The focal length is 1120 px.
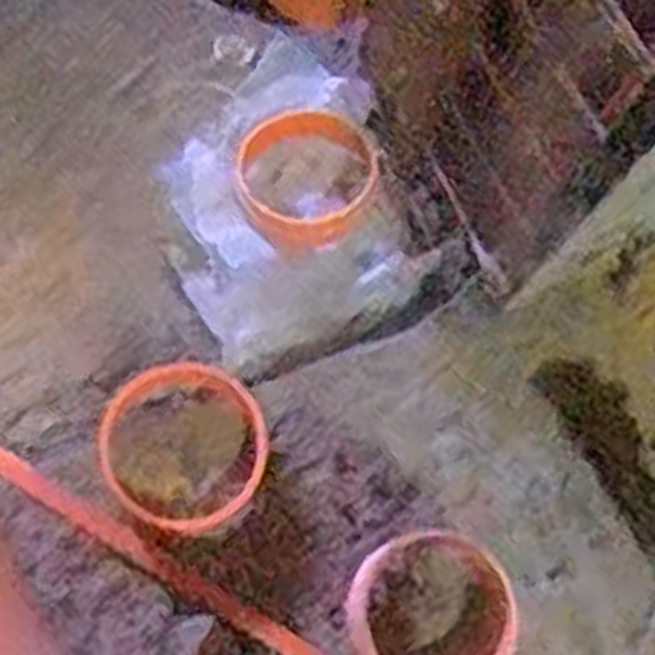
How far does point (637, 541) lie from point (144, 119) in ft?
1.290

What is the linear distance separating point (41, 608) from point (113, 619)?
0.127 feet

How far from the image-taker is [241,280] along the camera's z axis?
67.6cm

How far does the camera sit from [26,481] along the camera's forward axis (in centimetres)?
61.6

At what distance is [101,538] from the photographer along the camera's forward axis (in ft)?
2.007

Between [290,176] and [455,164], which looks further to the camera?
[290,176]

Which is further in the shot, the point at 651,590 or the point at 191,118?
the point at 191,118

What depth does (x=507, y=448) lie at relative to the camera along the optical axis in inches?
26.10

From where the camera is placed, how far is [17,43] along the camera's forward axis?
0.730 metres

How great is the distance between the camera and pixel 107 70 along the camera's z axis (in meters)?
0.730

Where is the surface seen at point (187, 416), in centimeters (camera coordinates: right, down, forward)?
(-7.9, 4.8, 62.8)

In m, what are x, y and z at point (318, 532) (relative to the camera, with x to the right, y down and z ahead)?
(-0.006, 0.111, 0.631)

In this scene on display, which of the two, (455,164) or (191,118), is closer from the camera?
(455,164)

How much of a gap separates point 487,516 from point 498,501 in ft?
0.036

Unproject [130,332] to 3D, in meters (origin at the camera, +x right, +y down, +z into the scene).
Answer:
(-0.119, 0.002, 0.674)

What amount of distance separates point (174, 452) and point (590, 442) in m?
0.242

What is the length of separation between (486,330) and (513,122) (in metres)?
0.160

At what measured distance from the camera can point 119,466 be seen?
0.613 meters

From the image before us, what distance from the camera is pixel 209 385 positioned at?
0.632 meters

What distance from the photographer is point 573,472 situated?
66.6 centimetres

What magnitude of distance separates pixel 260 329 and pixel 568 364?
0.609 feet
